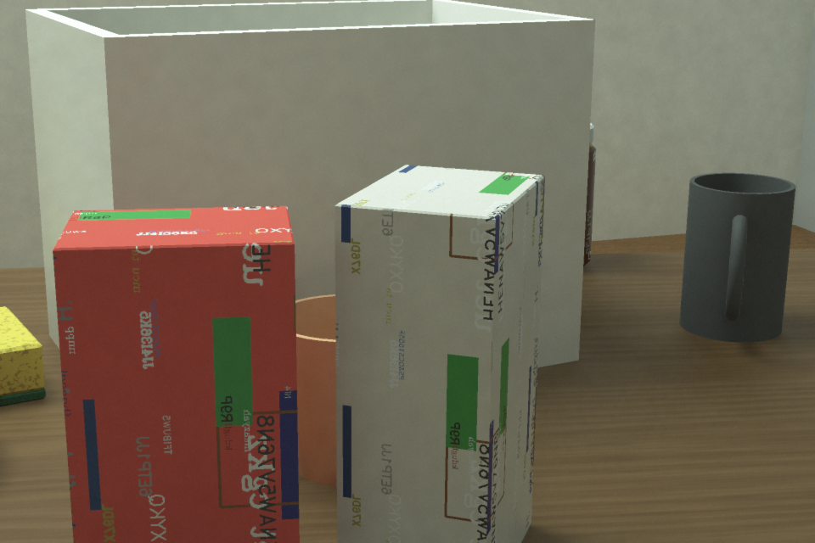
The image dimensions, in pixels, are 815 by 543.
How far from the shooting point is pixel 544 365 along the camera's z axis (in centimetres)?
81.2

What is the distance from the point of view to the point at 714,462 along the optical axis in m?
0.671

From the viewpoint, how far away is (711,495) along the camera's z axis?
63.3 cm

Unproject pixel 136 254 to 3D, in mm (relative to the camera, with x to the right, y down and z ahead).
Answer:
(-102, -7, 474)

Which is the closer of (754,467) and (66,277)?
(66,277)

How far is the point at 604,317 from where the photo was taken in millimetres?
911

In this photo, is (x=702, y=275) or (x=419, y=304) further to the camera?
(x=702, y=275)

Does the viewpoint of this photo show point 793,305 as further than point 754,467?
Yes

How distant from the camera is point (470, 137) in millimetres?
743

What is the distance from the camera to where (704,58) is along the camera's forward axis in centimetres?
380.9

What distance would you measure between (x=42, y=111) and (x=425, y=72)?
25.3 centimetres

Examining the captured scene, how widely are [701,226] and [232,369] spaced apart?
1.502 ft

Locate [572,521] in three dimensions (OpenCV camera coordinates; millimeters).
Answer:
(80, 121, 605)

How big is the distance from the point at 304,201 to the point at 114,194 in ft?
0.353

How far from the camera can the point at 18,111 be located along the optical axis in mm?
3203

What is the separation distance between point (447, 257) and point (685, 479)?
0.780 feet

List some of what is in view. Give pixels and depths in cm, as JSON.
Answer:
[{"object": "mug", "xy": [736, 256], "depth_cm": 81.0}]

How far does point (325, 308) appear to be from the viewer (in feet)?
2.219
